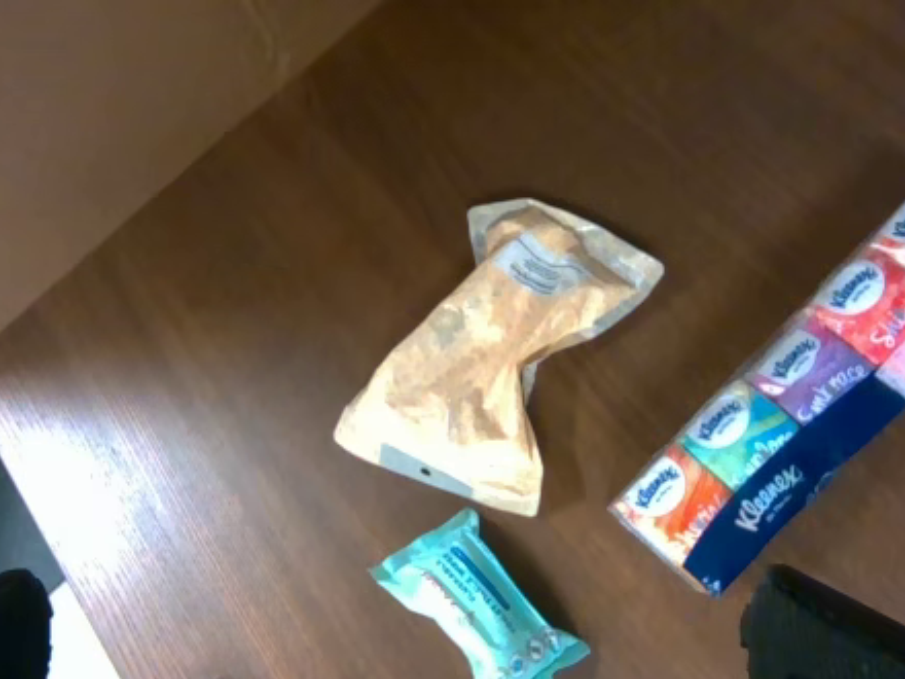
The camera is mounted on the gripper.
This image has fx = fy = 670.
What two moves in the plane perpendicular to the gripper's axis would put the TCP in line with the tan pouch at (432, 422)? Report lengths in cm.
right by 0.6 cm / down by 15.5 cm
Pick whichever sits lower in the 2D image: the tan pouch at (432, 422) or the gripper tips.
the gripper tips
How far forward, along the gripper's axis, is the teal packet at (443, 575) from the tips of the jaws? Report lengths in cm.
24.1 cm
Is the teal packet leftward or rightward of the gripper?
right
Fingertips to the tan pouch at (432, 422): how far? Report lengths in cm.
35.3 cm
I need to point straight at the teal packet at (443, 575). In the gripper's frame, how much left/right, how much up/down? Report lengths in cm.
right by 1.2 cm / down by 21.9 cm
